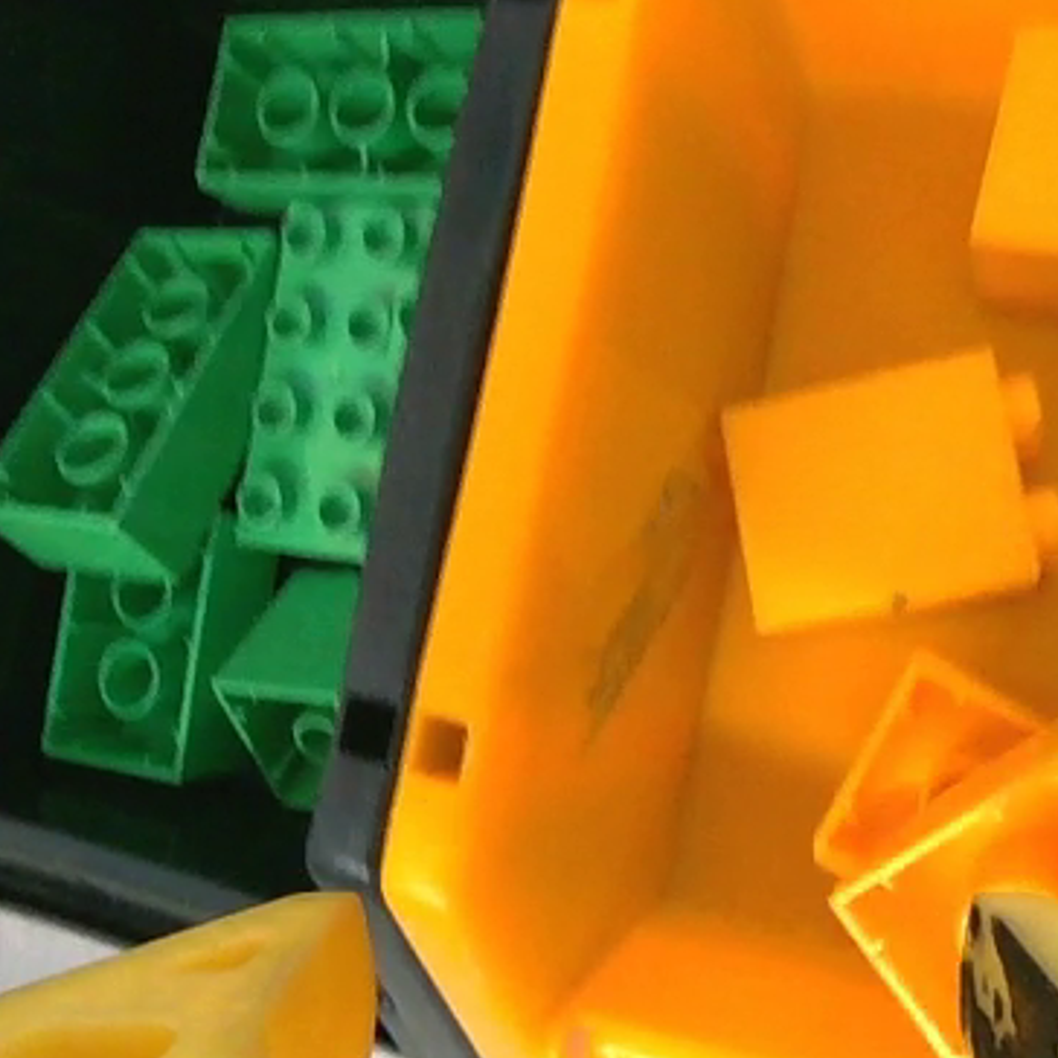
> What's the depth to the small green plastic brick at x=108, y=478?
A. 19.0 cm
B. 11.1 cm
A. 19.0 cm
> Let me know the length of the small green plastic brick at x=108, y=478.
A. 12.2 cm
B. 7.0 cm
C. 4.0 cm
B. 7.0 cm
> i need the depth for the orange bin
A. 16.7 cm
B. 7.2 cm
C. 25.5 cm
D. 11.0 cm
A. 16.7 cm
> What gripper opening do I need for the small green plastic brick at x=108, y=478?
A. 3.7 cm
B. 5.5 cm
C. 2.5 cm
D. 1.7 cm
A. 3.7 cm
